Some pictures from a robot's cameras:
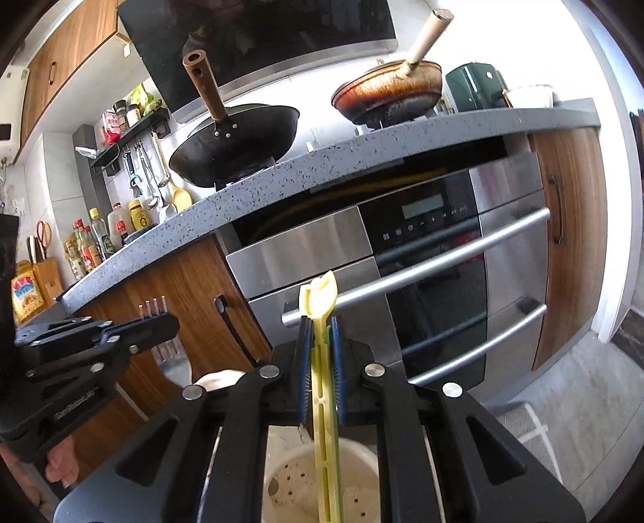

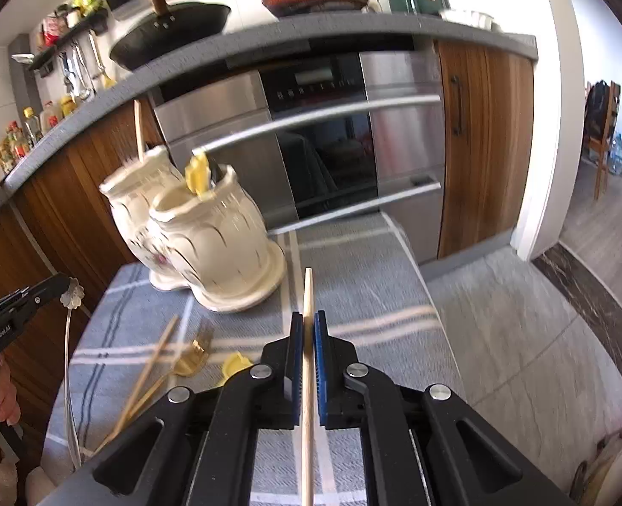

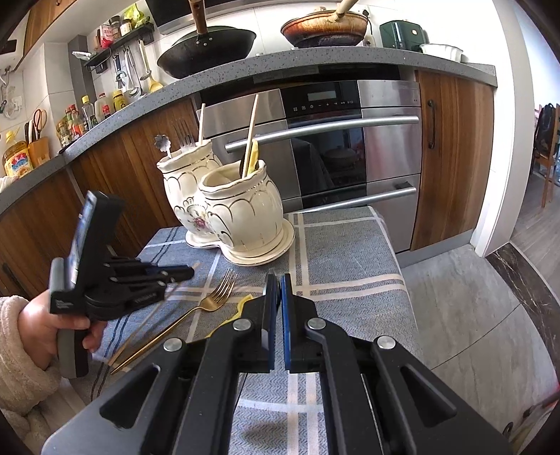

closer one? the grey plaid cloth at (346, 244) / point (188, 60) The grey plaid cloth at (346, 244)
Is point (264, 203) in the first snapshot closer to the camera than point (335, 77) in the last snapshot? Yes
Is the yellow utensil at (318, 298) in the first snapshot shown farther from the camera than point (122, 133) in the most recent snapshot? No
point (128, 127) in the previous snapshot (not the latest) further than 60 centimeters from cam No
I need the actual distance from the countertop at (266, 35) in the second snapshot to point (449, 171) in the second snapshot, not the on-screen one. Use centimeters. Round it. About 53 centimeters
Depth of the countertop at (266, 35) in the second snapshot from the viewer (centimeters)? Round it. About 31 centimeters
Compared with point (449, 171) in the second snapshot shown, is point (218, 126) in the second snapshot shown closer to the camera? Yes
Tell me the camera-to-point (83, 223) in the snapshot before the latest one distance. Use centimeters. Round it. About 42 centimeters
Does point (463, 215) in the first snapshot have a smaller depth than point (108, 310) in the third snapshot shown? No
